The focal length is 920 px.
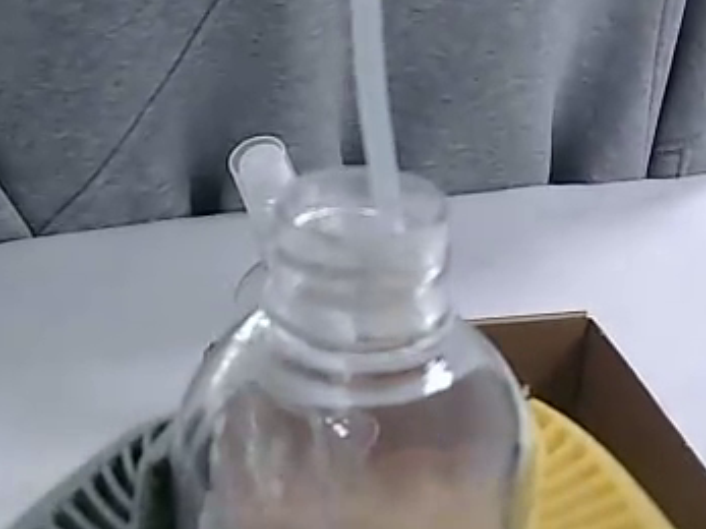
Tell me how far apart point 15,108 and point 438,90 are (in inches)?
9.09

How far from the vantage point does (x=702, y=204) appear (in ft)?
1.703

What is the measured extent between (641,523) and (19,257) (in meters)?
0.436

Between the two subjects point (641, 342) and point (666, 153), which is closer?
point (641, 342)

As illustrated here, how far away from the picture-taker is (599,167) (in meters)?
0.579

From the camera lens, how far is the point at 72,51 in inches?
18.05

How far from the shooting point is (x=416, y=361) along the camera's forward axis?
10.0cm

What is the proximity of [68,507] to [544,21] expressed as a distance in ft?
1.544

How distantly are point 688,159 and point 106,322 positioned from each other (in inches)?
14.37

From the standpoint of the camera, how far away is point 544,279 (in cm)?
45.9

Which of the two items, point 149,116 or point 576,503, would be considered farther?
point 149,116

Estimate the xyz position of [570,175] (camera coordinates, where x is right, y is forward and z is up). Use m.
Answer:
(0.138, 0.588, 0.056)

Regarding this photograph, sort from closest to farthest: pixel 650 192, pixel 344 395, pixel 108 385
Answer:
1. pixel 344 395
2. pixel 108 385
3. pixel 650 192

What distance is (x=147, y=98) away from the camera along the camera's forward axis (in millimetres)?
483

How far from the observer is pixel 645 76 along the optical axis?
0.547 meters

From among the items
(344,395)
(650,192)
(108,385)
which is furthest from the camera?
(650,192)

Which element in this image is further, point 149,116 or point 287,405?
point 149,116

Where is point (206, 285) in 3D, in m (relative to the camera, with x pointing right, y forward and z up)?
(-0.073, 0.455, -0.011)

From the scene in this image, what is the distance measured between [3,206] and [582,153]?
348 mm

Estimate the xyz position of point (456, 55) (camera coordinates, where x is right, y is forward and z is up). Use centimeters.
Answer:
(5.8, 51.2, 11.6)

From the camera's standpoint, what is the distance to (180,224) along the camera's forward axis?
50.5 cm

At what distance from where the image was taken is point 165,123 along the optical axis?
494 millimetres
